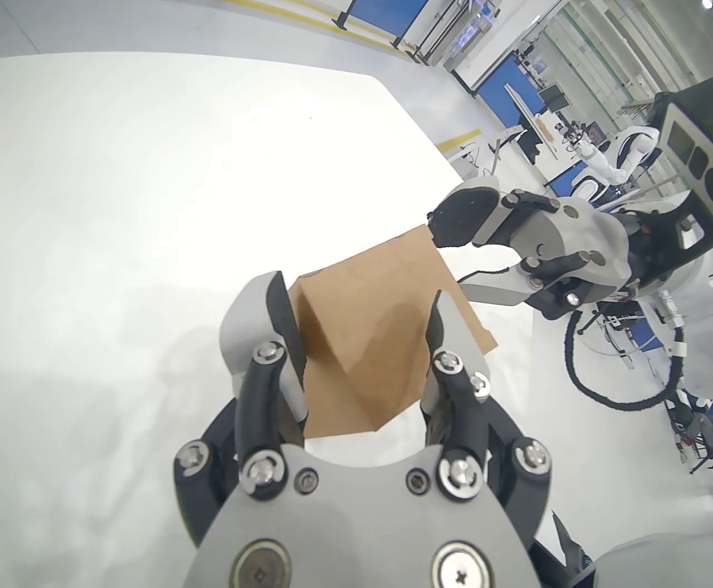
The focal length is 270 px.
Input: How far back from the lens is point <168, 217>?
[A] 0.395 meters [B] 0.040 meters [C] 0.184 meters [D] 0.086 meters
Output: [C] 0.184 meters
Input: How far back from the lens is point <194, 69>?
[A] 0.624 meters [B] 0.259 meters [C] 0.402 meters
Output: [B] 0.259 meters
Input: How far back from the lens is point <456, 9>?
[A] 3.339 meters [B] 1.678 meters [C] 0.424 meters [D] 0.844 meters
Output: [A] 3.339 meters
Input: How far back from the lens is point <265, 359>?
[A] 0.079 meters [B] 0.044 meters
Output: [A] 0.079 meters
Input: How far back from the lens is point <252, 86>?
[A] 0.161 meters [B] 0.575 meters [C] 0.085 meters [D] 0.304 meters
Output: [D] 0.304 meters
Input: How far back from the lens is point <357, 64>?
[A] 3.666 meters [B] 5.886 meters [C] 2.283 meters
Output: [C] 2.283 meters
